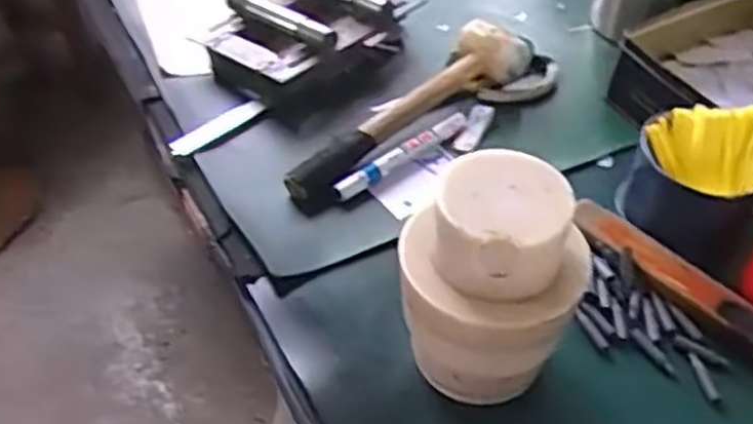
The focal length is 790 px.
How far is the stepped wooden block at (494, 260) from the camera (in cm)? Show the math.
Opposite edges: (494, 148), (494, 405)
Actual size across the view ≈ 16.0 cm
Size in the image = 405 - 148 = 257 px
Distance from the camera = focal length · actual size / size in the image = 790 · 16.0 / 257 = 49.2 cm
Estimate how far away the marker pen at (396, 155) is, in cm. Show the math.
Opposite edges: (337, 194), (465, 117)
Actual size across the view ≈ 12.8 cm
Size in the image = √((465 - 337)² + (194 - 117)²) = 149 px
Distance from the camera = focal length · actual size / size in the image = 790 · 12.8 / 149 = 67.9 cm
